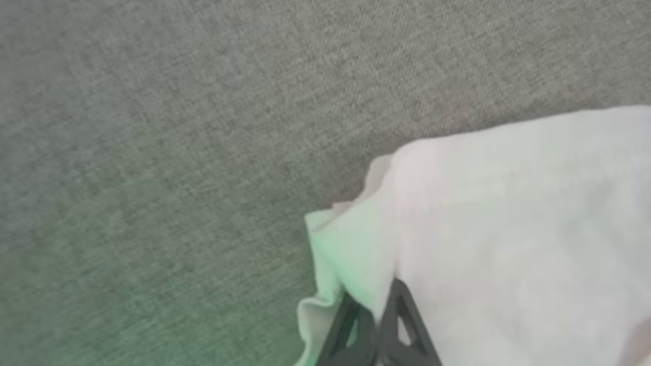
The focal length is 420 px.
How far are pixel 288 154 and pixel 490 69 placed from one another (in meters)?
0.063

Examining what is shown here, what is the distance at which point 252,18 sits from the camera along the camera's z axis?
11.8cm

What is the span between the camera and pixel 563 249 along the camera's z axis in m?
0.106

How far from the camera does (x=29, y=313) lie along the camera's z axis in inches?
4.01

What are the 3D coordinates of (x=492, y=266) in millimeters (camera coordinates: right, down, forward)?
(43, 21, 103)

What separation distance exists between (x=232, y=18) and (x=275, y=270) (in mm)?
67

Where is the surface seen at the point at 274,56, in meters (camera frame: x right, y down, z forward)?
(-0.013, -0.033, 0.117)

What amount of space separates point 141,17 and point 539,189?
0.113 meters

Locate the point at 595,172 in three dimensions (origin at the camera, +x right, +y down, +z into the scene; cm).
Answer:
(7.5, -0.3, 10.9)

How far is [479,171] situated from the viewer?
105 millimetres

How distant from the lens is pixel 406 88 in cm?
11.7

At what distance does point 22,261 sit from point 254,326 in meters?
0.055

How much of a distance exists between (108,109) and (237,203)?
0.126ft

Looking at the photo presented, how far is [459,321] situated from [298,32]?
0.087 metres

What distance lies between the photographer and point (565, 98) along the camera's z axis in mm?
120

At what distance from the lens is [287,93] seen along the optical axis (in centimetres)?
11.5

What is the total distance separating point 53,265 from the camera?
10.4cm

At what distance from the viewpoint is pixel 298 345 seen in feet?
0.337
